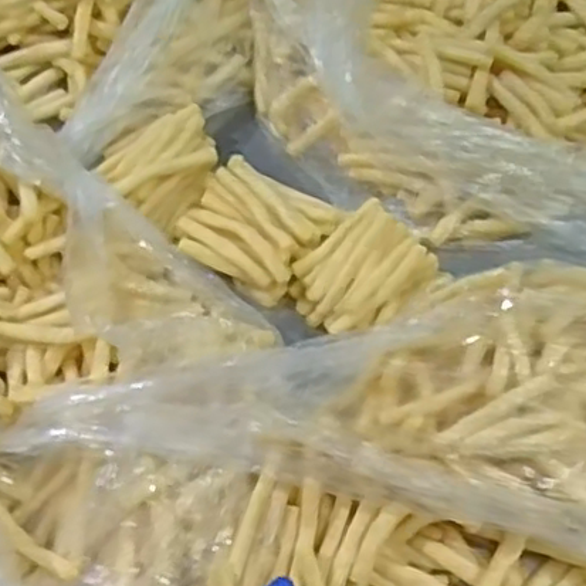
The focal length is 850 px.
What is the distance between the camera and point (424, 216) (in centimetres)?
73.1

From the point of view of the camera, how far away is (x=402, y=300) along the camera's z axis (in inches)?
26.87

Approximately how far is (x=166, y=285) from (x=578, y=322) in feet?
1.048

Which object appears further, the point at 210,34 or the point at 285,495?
the point at 210,34

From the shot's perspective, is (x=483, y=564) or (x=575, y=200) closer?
(x=483, y=564)

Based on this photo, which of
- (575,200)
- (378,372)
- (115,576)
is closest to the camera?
(115,576)

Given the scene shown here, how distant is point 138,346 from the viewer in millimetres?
602

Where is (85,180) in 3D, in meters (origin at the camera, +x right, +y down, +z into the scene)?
(-0.166, -0.090, 0.673)

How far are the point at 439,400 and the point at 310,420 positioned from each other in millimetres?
101

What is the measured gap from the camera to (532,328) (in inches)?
25.53

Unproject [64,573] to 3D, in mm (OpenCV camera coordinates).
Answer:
(-158, 194, 580)

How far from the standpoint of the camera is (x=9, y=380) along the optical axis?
641 mm

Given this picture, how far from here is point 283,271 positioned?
0.687m

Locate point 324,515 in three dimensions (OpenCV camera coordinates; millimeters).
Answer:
(22, 160, 607)

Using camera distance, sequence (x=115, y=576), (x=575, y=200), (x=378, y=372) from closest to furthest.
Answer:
(x=115, y=576) < (x=378, y=372) < (x=575, y=200)

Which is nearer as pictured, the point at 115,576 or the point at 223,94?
the point at 115,576

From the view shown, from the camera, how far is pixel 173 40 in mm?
759

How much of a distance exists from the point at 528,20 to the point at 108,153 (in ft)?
1.318

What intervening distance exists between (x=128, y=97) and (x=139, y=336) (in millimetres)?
242

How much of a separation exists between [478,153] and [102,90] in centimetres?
32.0

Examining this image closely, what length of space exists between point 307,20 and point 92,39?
200 mm

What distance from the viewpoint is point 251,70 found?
2.608 ft

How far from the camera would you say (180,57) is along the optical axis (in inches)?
29.99
